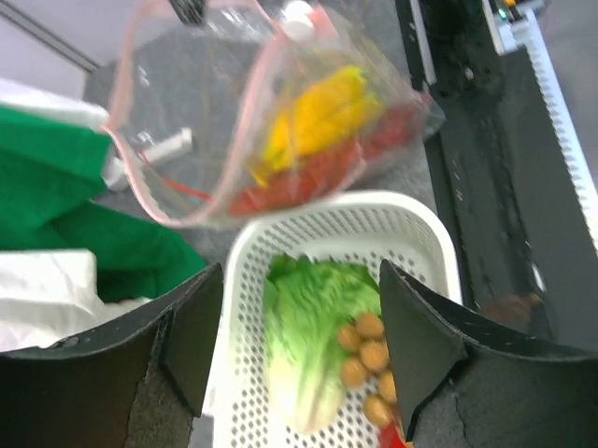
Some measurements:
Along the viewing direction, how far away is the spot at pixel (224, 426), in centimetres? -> Approximately 36.8 centimetres.
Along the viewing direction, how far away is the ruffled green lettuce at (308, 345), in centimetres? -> Approximately 34.4 centimetres.
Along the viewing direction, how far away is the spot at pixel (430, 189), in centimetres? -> Approximately 42.6 centimetres.
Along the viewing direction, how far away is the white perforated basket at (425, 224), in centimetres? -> Approximately 33.3 centimetres.
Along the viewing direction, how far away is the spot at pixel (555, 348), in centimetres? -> Approximately 6.3 centimetres.
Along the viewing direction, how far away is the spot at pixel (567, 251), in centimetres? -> Approximately 34.9 centimetres.
